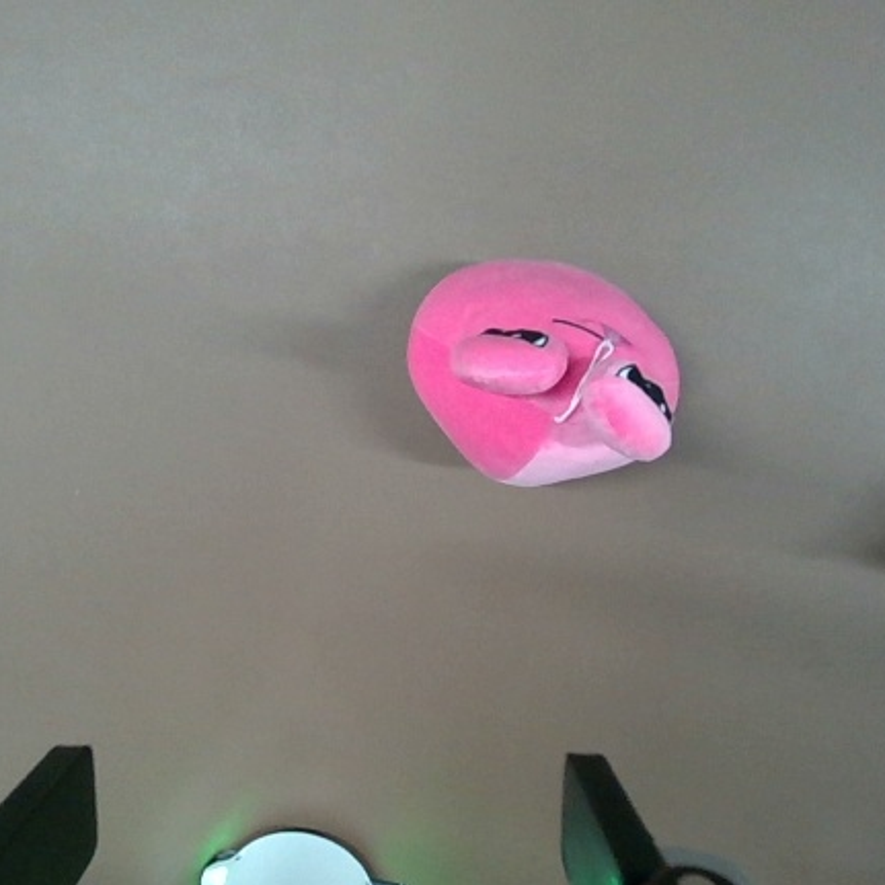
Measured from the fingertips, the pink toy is thirty-four centimetres away.
